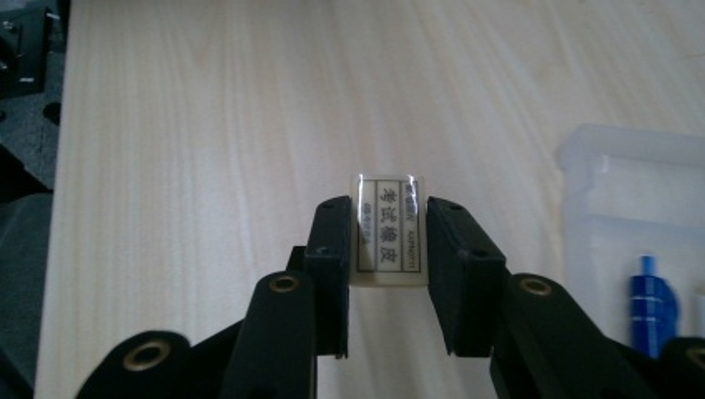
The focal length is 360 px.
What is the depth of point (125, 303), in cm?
14.4
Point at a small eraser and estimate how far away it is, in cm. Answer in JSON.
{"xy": [388, 251], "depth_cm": 8.8}
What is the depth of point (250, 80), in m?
0.185
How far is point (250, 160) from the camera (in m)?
0.168
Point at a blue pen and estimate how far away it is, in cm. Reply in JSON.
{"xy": [654, 303], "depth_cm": 13.6}
